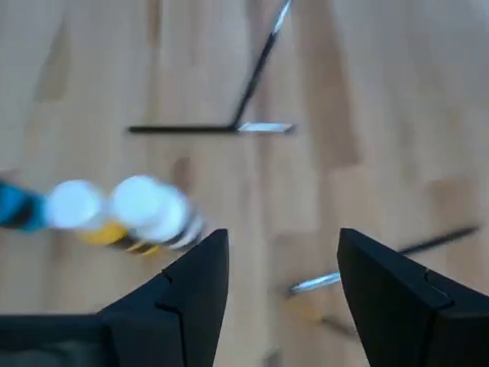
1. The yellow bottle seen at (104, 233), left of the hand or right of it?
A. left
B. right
A
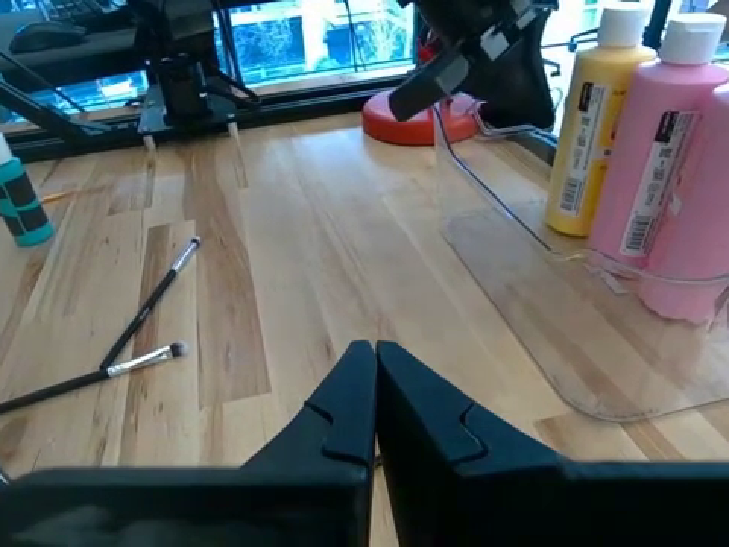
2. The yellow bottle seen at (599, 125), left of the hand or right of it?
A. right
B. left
A
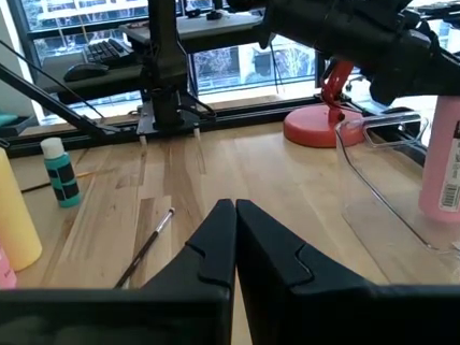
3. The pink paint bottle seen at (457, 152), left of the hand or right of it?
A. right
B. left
A
